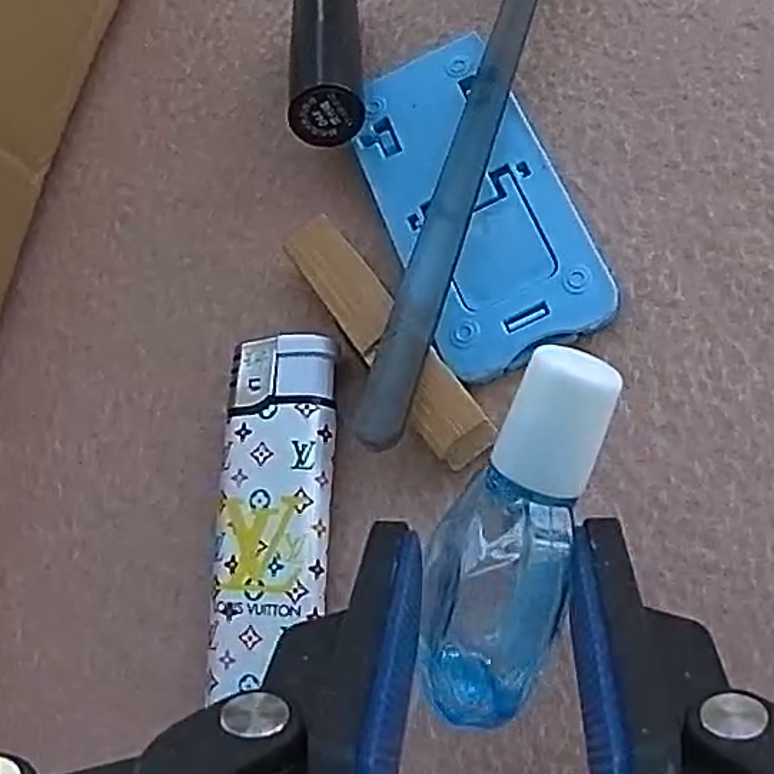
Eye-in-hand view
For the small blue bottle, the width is 1.8 cm.
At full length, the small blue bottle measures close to 5.4 cm.
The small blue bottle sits 11.5 cm from the camera.
